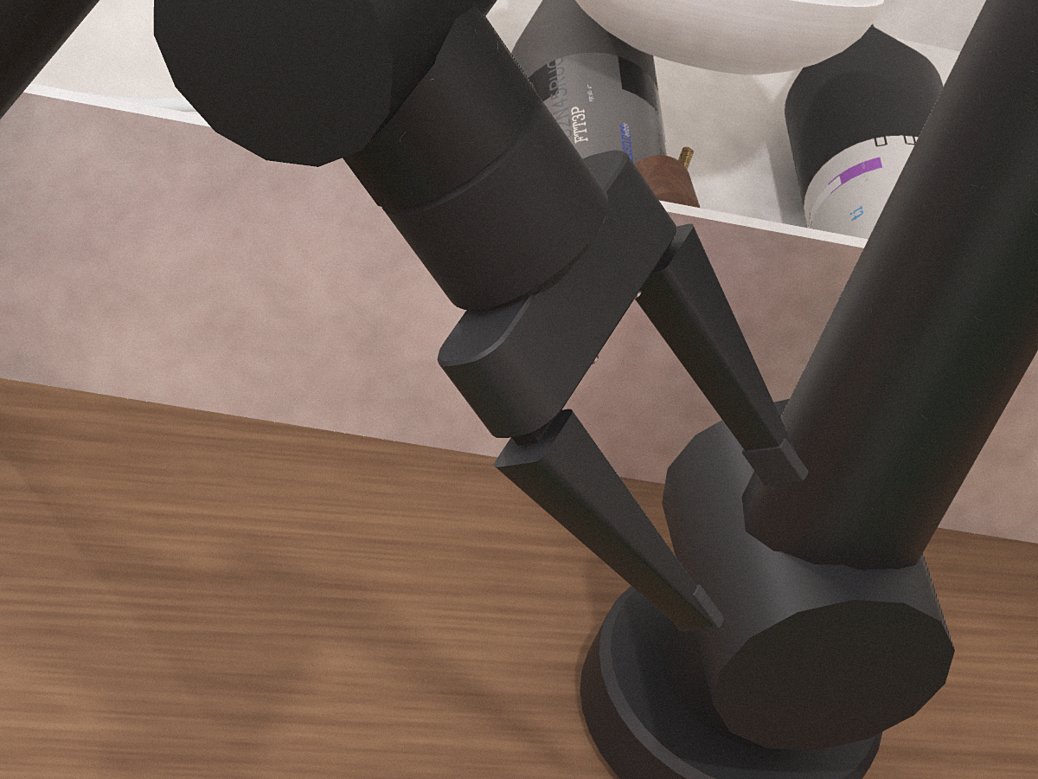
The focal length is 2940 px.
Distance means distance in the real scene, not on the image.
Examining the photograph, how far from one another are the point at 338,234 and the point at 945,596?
36.2cm

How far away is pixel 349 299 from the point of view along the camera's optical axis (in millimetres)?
1326

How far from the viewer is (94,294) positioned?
1.31 metres

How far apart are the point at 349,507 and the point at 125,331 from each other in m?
0.13

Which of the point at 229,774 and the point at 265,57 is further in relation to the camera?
the point at 229,774

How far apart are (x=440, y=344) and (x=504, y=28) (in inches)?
13.46

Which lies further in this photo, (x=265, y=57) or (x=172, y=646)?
(x=172, y=646)

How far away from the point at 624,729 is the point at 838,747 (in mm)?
98

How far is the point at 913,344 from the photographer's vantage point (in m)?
1.12

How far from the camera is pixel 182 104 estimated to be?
136.7 centimetres

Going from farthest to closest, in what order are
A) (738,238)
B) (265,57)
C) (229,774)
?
(738,238) > (229,774) > (265,57)

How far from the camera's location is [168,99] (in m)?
1.37

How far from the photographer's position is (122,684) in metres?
1.25

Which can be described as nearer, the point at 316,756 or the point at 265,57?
the point at 265,57

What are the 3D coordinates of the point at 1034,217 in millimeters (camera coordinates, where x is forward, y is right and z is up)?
(1066, 187, 62)

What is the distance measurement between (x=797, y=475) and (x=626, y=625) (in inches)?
9.45

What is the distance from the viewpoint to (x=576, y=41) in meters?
1.50

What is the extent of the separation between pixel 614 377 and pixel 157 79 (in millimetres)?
313

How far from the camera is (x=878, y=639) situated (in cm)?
121.0

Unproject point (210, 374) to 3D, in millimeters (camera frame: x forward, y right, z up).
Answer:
(1354, -142, 7)

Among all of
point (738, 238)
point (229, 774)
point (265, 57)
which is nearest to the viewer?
point (265, 57)

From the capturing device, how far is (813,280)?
133.8 centimetres

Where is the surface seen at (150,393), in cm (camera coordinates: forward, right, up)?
(136.0, -17.0, -0.2)
